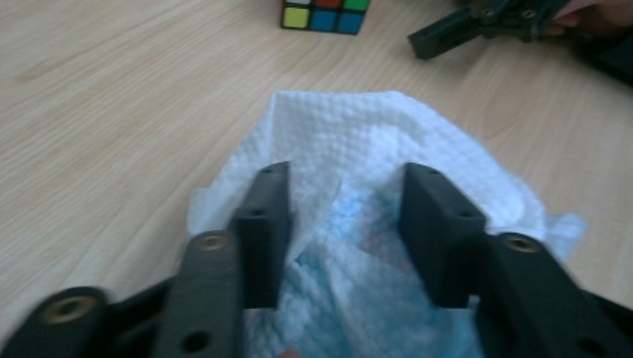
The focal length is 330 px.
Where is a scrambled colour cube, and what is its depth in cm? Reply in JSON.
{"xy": [306, 20], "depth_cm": 21.4}
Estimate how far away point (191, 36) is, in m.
0.203
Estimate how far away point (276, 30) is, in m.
0.218
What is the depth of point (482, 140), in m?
0.212
